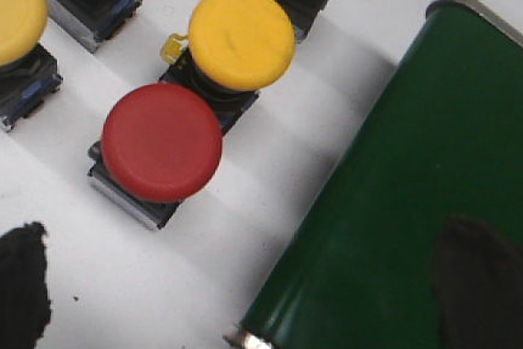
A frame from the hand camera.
To reach the red button located at (162,141), which way would the glossy green belt located at (481,131) need to slide across the image, right or left? left
Looking at the gripper camera image, is the red button located at (162,141) wider than 27 millimetres? True or false? true
